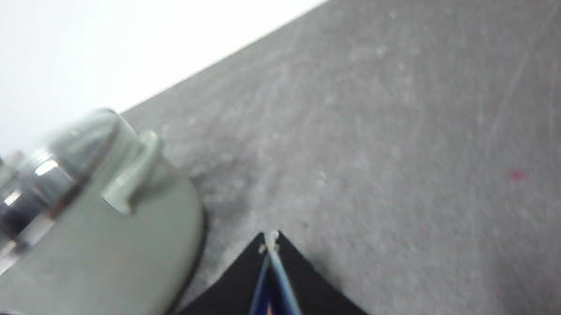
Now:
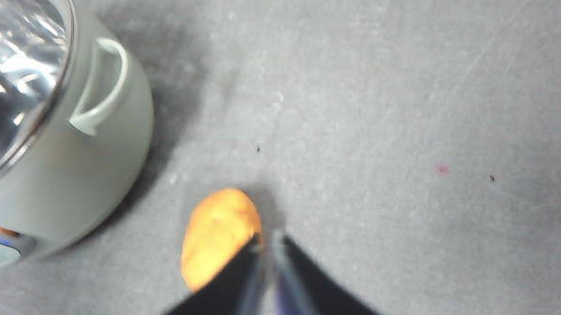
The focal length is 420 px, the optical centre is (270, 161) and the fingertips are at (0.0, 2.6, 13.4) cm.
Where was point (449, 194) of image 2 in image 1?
[536, 197]
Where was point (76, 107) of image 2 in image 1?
[108, 184]
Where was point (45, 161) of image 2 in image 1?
[77, 231]
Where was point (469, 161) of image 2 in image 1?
[547, 155]
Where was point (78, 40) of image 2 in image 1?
[118, 137]
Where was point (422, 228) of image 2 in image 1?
[514, 243]
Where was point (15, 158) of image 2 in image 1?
[39, 234]
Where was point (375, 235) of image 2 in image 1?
[454, 268]
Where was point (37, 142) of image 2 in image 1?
[67, 216]
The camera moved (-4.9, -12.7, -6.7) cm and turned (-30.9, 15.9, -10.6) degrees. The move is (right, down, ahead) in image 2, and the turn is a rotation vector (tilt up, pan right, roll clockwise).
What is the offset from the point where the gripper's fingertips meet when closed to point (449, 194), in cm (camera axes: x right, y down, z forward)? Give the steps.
Match in image 1: (536, 197)
Lens distortion: small
Corrected for the turn = (536, 197) rotated by (30.9, -15.9, 10.6) degrees = (416, 5)
Parallax in y = 5 − 194 = -189 px
Pixels from centre = 5 − 161 = -156 px
Depth = (focal length × move down − pixels from centre × move ahead) / parallax = (420 × (-12.7) − (-156) × (-6.7)) / (-189) = (-5334 − 1045.2) / (-189) = -6379.2 / (-189) = 33.8 cm
Right of the camera = (x − centre x) × depth / focal length = (449 − 270) × 33.8 / 420 = 14.4 cm
Down from the camera = (y − centre y) × depth / focal length = (194 − 161) × 33.8 / 420 = 2.7 cm
From the fingertips = (right, down, depth) − fingertips = (14.4, 2.7, 33.8) − (0.0, 2.6, 13.4) = (14.4, 0.1, 20.4) cm
Between the fingers? no
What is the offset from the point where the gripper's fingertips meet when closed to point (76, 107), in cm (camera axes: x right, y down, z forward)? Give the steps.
Match in image 1: (108, 184)
Lens distortion: small
Corrected for the turn = (108, 184) rotated by (30.9, -15.9, 10.6) degrees = (-69, -139)
Parallax in y = -139 − 107 = -246 px
Pixels from centre = -139 − 161 = -300 px
Depth = (focal length × move down − pixels from centre × move ahead) / parallax = (420 × (-12.7) − (-300) × (-6.7)) / (-246) = (-5334 − 2010) / (-246) = -7344 / (-246) = 29.9 cm
Right of the camera ≈ -13.6 cm
Down from the camera ≈ -3.8 cm
From the fingertips = (right, down, depth) − fingertips = (-13.6, -3.8, 29.9) − (0.0, 2.6, 13.4) = (-13.6, -6.4, 16.5) cm
Between the fingers? no
